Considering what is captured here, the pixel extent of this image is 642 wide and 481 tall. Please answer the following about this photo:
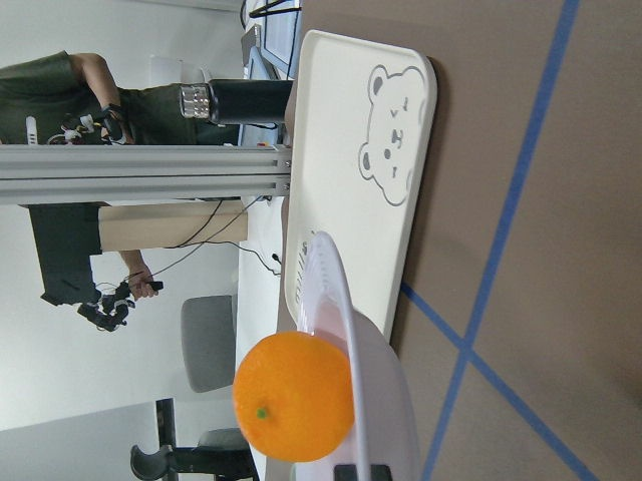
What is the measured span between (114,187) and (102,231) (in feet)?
2.376

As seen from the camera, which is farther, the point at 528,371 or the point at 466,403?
the point at 466,403

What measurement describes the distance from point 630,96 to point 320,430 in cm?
20.5

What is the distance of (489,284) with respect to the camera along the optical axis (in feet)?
1.015

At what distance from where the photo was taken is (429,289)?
0.370 metres

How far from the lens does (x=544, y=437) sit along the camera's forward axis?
0.906ft

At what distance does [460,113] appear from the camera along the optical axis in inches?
12.66

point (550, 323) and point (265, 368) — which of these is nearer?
point (265, 368)

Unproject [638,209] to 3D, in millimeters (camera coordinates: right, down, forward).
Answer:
(148, -14, 215)

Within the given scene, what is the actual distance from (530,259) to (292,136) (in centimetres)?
41.5

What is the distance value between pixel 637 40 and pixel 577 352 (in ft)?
0.518

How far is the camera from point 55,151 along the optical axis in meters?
0.518

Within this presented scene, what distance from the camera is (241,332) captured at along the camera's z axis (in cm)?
150.7

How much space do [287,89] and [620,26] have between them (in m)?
0.618

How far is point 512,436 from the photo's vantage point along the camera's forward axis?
300mm

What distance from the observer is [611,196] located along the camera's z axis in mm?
227

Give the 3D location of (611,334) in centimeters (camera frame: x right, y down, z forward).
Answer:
(14.6, 4.8, 23.2)

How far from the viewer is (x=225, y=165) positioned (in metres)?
0.597

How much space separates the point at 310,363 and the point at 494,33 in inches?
9.17

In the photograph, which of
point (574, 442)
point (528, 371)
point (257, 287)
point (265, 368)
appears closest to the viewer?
point (265, 368)

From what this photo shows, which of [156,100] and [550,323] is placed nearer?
[550,323]

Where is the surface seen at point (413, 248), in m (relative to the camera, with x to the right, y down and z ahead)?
(0.077, 0.008, 0.386)

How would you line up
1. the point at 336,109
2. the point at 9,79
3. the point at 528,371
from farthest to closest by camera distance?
the point at 9,79
the point at 336,109
the point at 528,371
